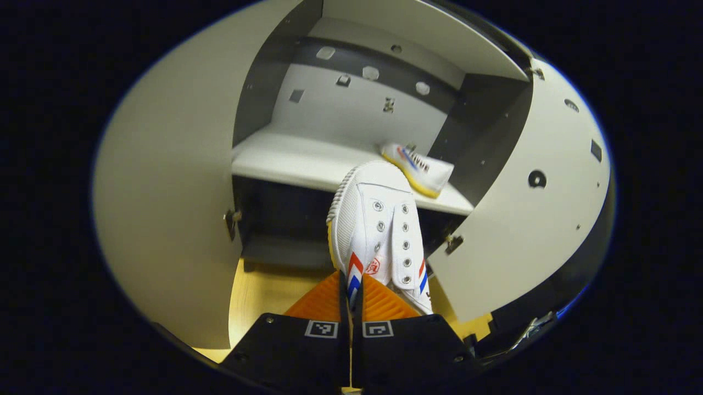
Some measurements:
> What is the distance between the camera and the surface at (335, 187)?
289 mm
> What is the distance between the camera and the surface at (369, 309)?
85 mm
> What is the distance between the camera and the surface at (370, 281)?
116 mm
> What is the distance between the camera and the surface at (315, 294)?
98 mm
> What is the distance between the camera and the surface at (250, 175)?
248 mm
